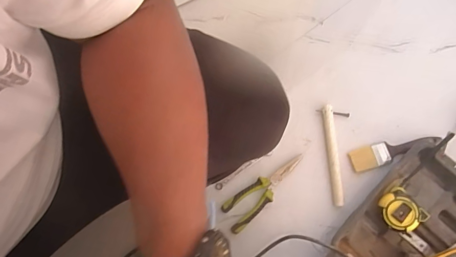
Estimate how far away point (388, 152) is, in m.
0.65
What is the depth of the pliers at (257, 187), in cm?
66.6
